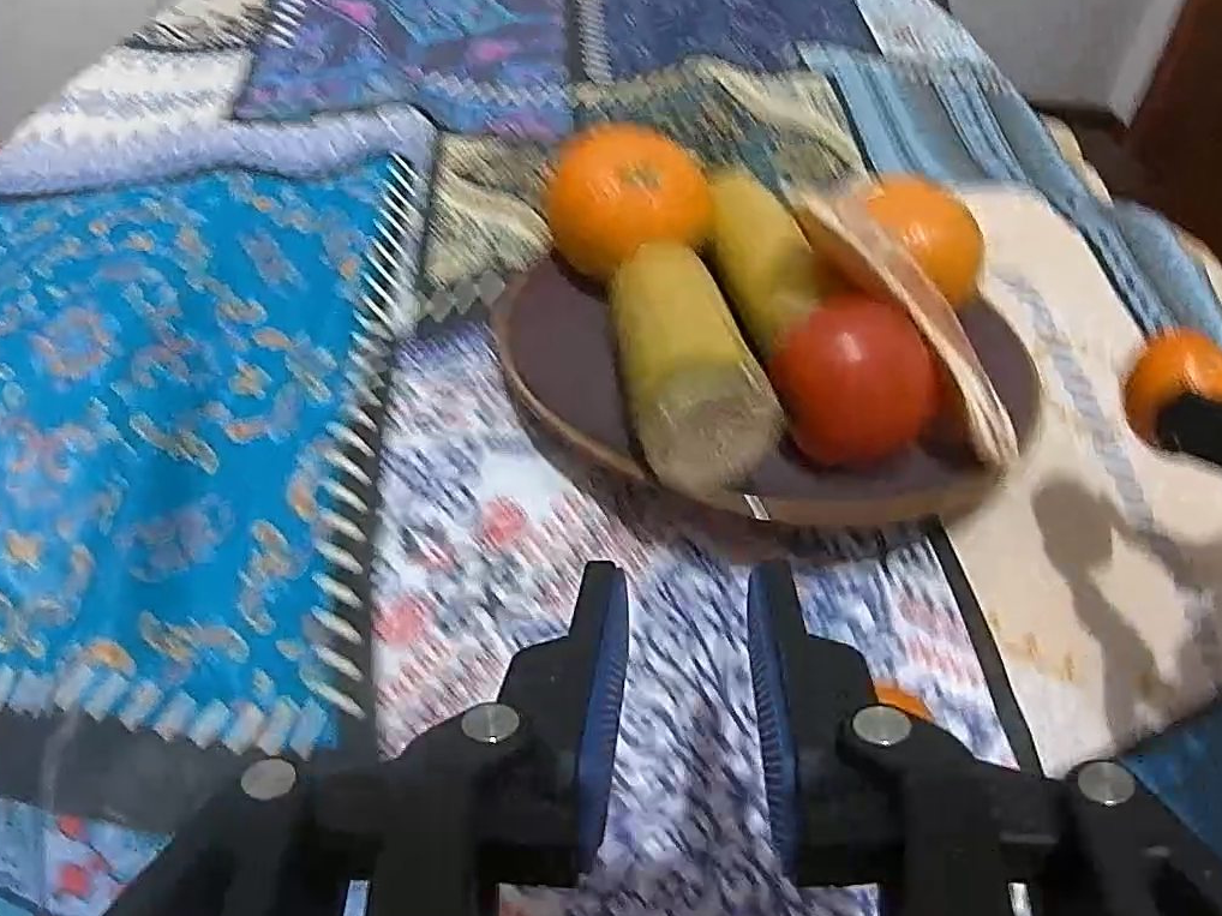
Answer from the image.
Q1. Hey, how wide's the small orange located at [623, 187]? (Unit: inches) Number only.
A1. 2.4

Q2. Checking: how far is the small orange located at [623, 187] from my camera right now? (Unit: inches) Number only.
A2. 10.2

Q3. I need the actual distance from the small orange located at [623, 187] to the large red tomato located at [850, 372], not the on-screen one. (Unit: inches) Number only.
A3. 4.5

